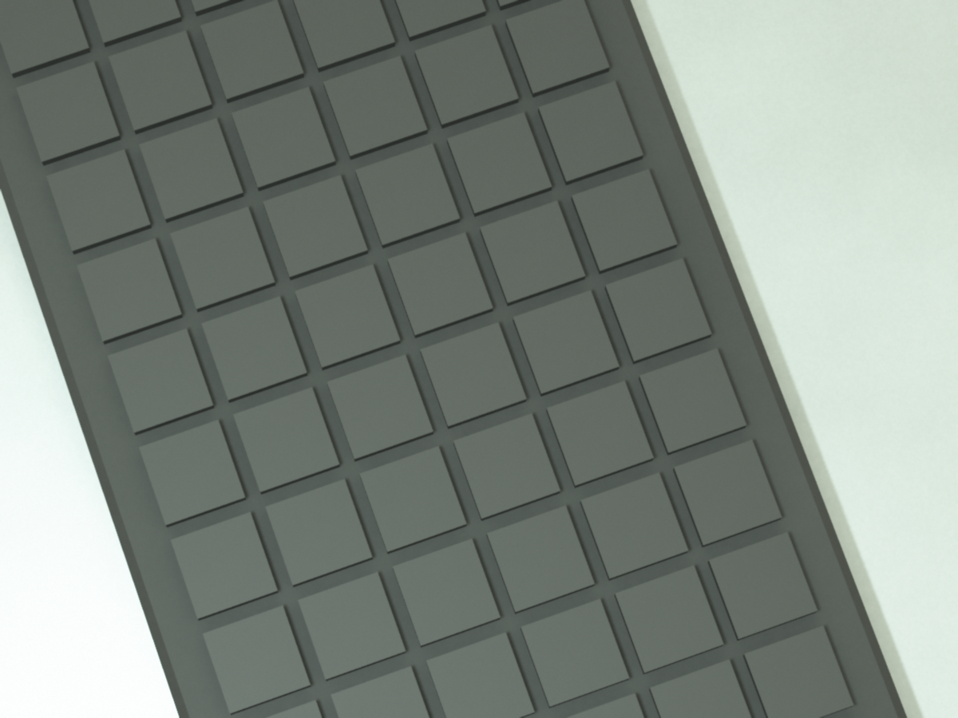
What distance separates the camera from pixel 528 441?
599mm

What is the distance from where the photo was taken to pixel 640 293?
0.606 meters

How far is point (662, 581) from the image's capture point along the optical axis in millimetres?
594

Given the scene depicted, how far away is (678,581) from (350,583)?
6.2cm

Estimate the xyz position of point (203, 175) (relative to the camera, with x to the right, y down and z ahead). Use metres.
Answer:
(-0.054, -0.036, 0.610)

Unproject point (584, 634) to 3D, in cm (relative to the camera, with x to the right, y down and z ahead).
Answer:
(2.0, 5.2, 59.2)

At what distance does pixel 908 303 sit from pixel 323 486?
0.123 m

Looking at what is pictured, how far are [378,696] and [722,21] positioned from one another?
156 mm

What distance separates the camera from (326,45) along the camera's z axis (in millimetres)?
616

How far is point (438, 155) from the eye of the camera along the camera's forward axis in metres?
0.614

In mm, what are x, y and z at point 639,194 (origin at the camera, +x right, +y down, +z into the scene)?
(31, -32, 610)

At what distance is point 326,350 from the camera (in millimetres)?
603

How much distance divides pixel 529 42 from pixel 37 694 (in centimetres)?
15.9

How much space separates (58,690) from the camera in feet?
1.990

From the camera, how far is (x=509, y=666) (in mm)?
590

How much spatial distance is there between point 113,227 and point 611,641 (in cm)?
12.5

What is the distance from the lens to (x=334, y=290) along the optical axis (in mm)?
605

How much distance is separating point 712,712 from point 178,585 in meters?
0.104
